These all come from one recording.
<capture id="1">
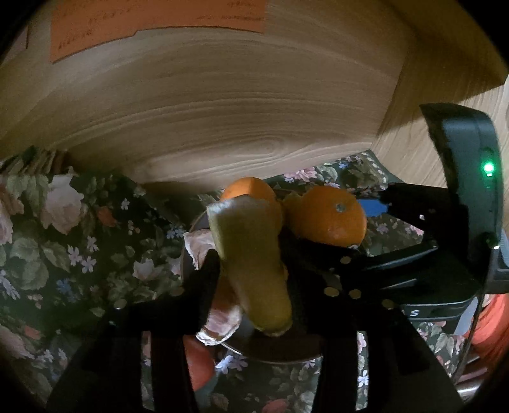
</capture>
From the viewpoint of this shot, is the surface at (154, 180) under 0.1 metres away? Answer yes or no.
no
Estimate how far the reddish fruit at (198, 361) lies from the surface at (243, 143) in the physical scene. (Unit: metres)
Straight line: 0.227 metres.
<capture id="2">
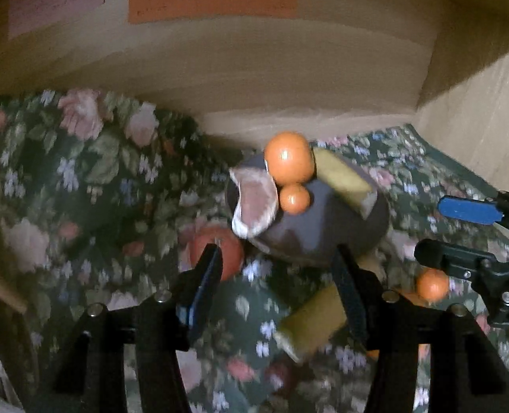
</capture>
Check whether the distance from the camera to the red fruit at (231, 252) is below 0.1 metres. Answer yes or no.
no
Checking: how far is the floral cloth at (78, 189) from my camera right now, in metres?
I'd say 0.176 metres.
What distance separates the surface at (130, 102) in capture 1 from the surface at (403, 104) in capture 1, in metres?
I get 0.441 metres.
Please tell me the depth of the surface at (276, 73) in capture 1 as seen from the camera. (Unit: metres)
0.179 metres or so.
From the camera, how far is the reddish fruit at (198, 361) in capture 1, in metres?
The depth is 0.094 metres.
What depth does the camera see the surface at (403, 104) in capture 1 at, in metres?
The depth is 0.264 metres.
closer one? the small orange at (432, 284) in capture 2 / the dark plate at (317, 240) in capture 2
The small orange, it seems.
